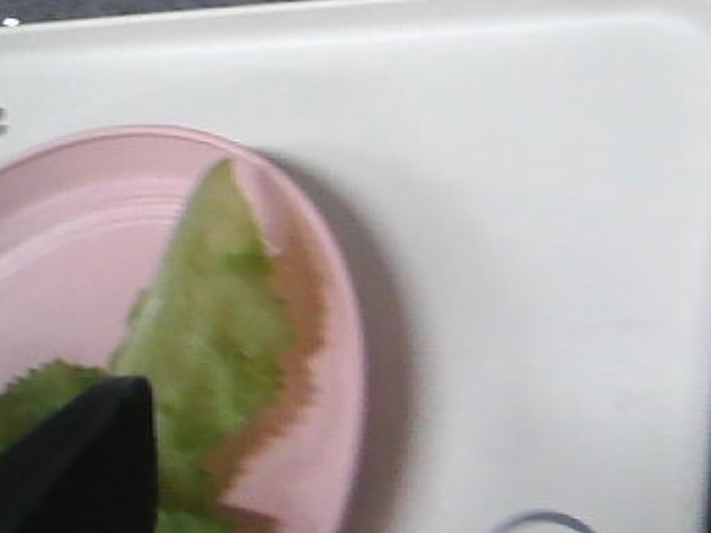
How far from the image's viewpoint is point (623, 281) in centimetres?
25.7

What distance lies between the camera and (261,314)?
26.9 cm

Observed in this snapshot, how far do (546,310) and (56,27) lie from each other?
0.23 metres

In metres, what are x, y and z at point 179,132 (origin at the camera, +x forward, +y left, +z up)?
(0.315, 0.053, 0.041)

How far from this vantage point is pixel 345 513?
0.867 ft

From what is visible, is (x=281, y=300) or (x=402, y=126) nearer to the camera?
(x=281, y=300)

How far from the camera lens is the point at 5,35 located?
1.313 ft

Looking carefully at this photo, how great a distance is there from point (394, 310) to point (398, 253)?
0.69 inches

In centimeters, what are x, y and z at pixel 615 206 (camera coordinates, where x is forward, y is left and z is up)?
(26.7, -7.0, 1.6)

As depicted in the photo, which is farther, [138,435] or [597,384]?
[597,384]

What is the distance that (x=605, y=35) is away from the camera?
289mm

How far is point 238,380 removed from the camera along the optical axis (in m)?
0.27

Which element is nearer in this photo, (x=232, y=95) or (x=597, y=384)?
(x=597, y=384)

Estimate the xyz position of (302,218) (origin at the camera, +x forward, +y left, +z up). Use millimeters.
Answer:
(280, 14, 13)

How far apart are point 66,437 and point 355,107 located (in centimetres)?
22.9

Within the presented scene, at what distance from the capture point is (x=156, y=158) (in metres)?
0.34

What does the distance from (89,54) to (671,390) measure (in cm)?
25.1

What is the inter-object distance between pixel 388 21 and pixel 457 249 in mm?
88

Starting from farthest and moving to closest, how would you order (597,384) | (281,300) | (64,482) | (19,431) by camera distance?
1. (19,431)
2. (281,300)
3. (597,384)
4. (64,482)

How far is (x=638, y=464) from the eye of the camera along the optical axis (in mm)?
237

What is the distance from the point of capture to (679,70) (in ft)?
0.90

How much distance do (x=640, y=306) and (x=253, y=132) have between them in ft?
0.47

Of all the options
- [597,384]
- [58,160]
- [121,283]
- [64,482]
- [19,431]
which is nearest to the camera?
[64,482]
